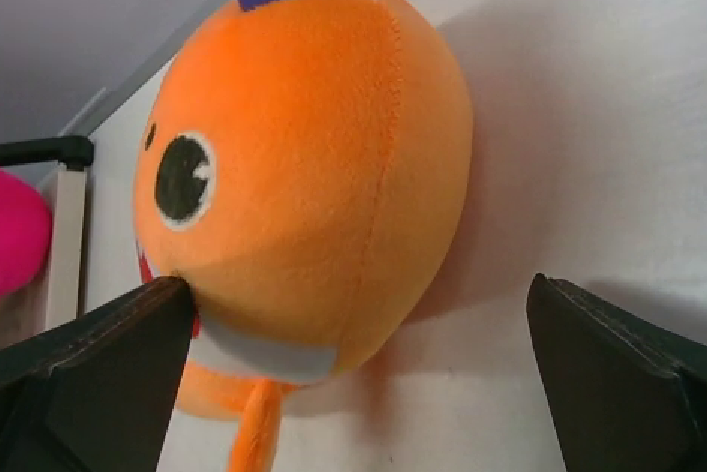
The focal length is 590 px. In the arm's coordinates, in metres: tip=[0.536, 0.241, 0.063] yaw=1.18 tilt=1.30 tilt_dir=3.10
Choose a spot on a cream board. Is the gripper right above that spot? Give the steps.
Cream board: at (638, 9)
Going straight down, the gripper lands at: (349, 283)
Error right in the picture ≈ 0.058 m
Error up in the picture ≈ 0.072 m
Picture right, in the arm's axes = (cos(yaw), sin(yaw)) = (cos(1.18), sin(1.18)) = (0.381, 0.925)
Picture up, in the arm's axes = (-sin(yaw), cos(yaw)) = (-0.925, 0.381)
Move = error right × picture right + error up × picture up = 0.058 × (0.381, 0.925) + 0.072 × (-0.925, 0.381) = (-0.045, 0.081) m
New position = tip + move = (0.536, 0.241) + (-0.045, 0.081) = (0.491, 0.322) m
Length of the move = √((-0.045)² + 0.081²) = 0.093 m
Lined up (within 0.02 m)? 0.093 ≥ 0.02, so no
